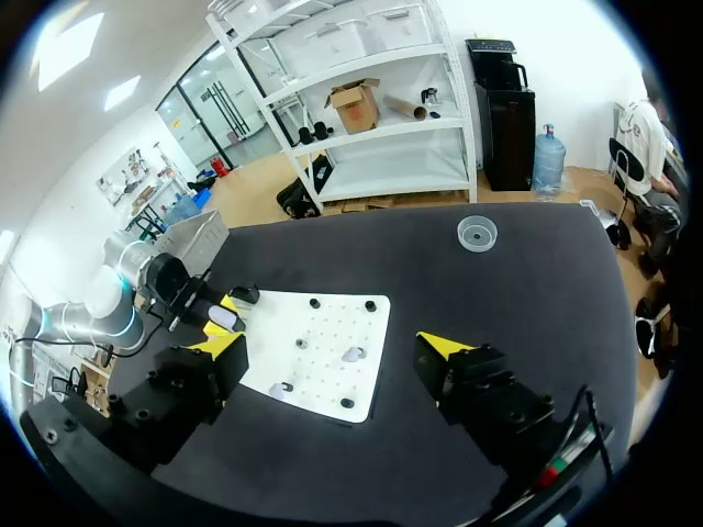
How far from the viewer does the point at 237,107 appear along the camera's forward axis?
116.18 inches

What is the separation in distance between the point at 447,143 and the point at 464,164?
0.945 ft

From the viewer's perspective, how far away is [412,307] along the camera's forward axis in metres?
0.271

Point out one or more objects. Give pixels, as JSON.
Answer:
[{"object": "small clear dish", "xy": [477, 231]}]

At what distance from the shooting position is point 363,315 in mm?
283

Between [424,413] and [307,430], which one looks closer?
[424,413]

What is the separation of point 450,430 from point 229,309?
0.339 meters

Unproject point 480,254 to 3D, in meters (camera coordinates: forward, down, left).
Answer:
(0.277, -0.003, -0.196)

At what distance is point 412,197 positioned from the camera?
1566 mm

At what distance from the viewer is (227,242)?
1.857ft

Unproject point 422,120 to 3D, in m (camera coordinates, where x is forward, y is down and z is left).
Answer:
(1.033, -0.730, -0.452)

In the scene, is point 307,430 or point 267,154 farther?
point 267,154

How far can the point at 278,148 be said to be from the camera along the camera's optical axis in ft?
11.533

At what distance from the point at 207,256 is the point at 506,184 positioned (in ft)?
5.558

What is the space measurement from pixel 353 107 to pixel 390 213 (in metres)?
0.972

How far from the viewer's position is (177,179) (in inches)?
135.57

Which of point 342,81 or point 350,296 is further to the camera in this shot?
point 342,81

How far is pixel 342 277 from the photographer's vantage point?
345 millimetres
